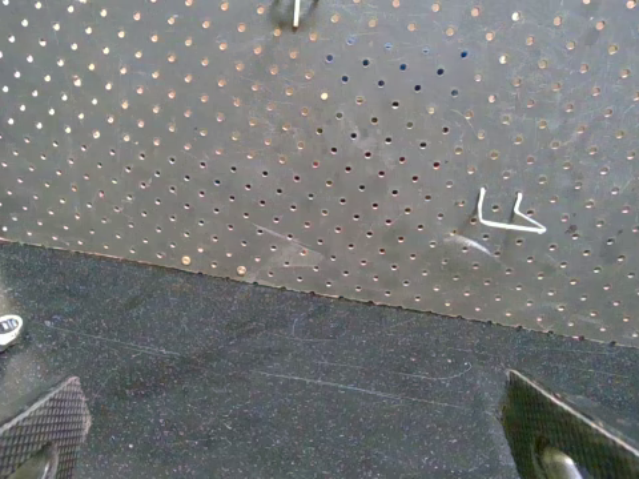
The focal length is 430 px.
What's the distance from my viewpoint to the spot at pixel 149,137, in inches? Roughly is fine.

Somewhere near 13 inches.

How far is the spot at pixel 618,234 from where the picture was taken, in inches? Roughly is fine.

14 inches, roughly.

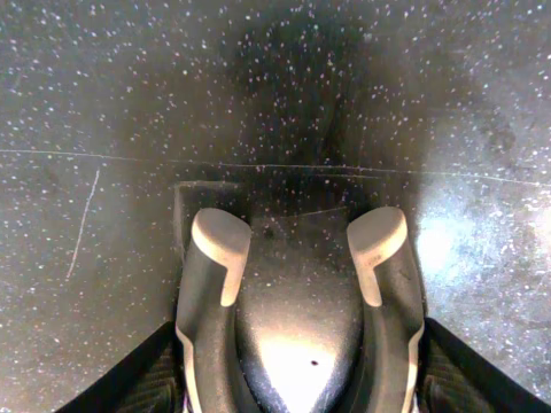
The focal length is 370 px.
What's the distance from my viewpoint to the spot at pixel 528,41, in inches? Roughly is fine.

Somewhere near 3 inches.

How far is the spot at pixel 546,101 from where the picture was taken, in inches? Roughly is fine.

3 inches, roughly.

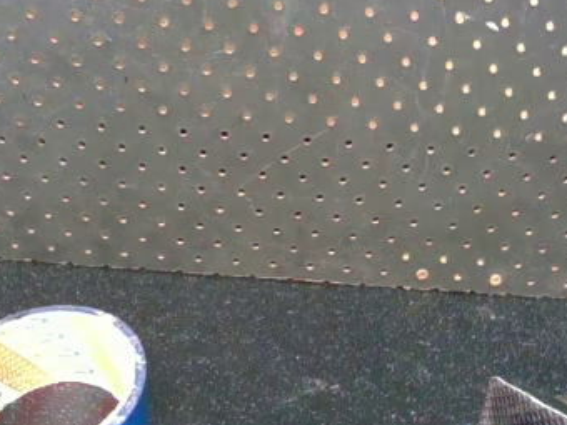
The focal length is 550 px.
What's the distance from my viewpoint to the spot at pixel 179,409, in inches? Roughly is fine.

Somewhere near 11 inches.

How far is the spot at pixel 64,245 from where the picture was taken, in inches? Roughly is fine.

14 inches, roughly.

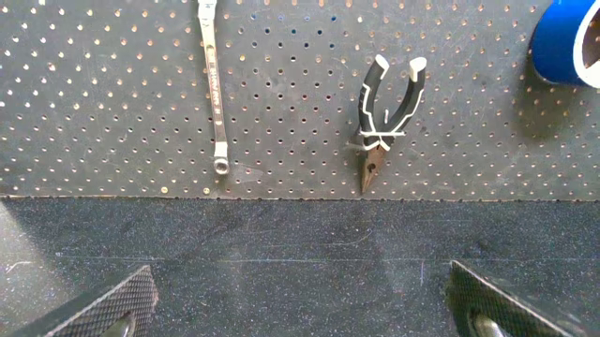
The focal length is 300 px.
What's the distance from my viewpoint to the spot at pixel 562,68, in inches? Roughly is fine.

Somewhere near 11 inches.

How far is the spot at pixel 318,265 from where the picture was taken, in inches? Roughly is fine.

12 inches, roughly.

